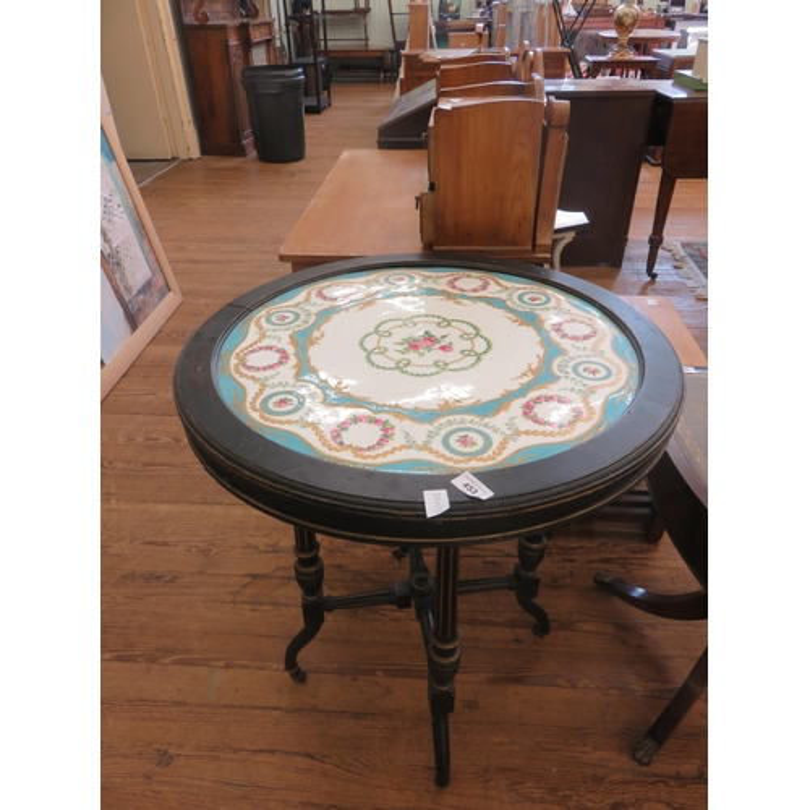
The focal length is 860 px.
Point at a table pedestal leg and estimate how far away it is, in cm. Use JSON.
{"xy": [444, 658], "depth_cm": 178.8}
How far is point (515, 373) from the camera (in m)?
1.659
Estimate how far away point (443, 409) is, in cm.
156.3
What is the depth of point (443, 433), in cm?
150.5
